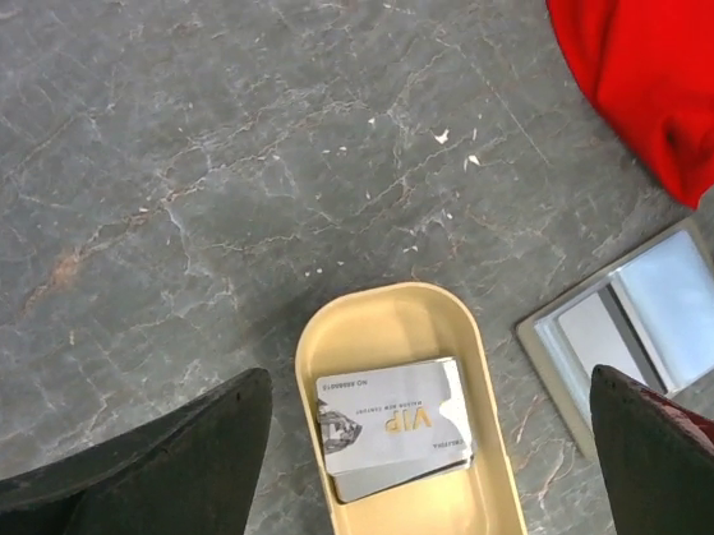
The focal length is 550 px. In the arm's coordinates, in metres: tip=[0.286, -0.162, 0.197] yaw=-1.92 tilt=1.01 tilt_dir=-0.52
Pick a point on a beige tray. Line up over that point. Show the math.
Beige tray: at (313, 351)
Spot straight below the gripper: (353, 372)
Offset right in the picture ≈ -0.022 m
Offset up in the picture ≈ 0.012 m
Picture right, in the arm's axes = (cos(yaw), sin(yaw)) = (cos(-1.92), sin(-1.92)) = (-0.342, -0.940)
Picture up, in the arm's axes = (-sin(yaw), cos(yaw)) = (0.940, -0.342)
Move = offset right × picture right + offset up × picture up = -0.022 × (-0.342, -0.940) + 0.012 × (0.940, -0.342) = (0.019, 0.017) m
Target = tip + move = (0.286, -0.162) + (0.019, 0.017) = (0.305, -0.145) m
Length of the move = √(0.019² + 0.017²) = 0.025 m
Lined up to begin with (within 0.02 m)? 0.025 ≥ 0.02, so no
